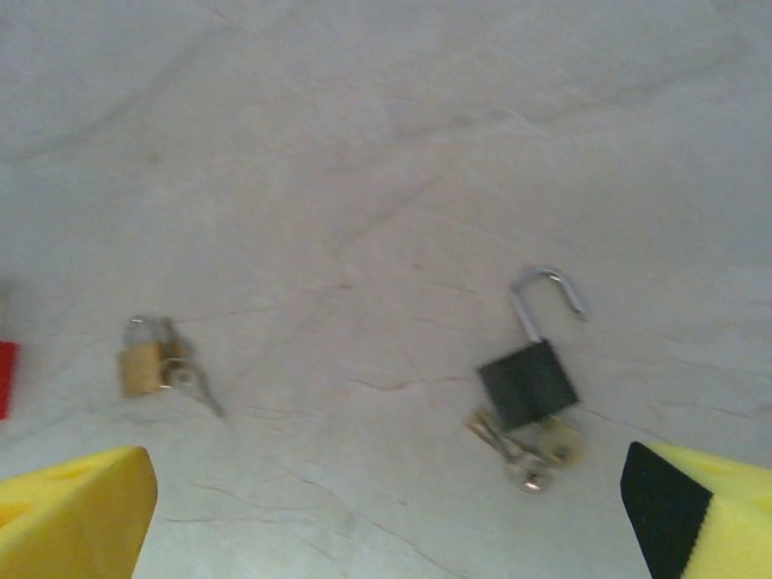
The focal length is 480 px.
**Question:** A lid slides in horizontally and hides the dark padlock at pixel (x=526, y=382) only after hiding the brass padlock at pixel (x=148, y=344). From which side of the image does it enter: left or right?
**Answer:** left

**Question:** Would the dark padlock at pixel (x=526, y=382) be right of centre in a horizontally flipped copy of this image?
**Answer:** no

